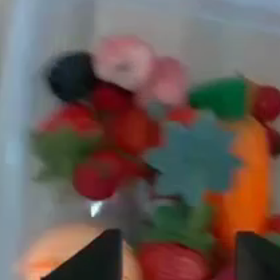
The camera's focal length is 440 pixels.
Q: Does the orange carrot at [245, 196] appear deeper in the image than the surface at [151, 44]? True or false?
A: false
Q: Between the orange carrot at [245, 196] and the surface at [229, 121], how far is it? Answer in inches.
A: It comes to 1.6 in.
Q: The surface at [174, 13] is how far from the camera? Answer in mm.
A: Roughly 265 mm from the viewpoint.
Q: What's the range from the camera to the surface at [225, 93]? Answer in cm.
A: Estimated at 23.2 cm.
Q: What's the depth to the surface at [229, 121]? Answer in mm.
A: I'd say 226 mm.
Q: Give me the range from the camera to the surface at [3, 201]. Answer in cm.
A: Close to 21.8 cm.
